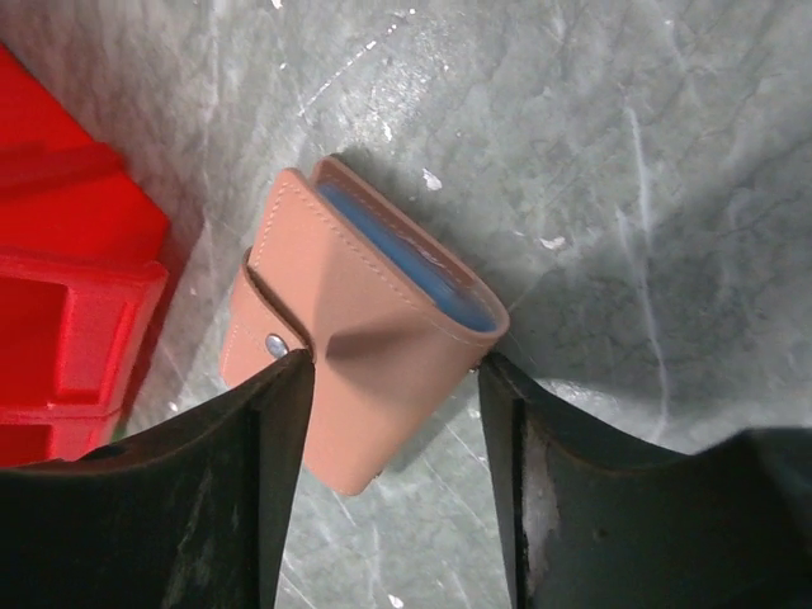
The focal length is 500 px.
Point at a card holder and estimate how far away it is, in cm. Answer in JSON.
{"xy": [345, 282], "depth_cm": 12.8}
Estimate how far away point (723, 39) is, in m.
0.092
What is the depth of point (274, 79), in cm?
14.7
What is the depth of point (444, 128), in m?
0.127
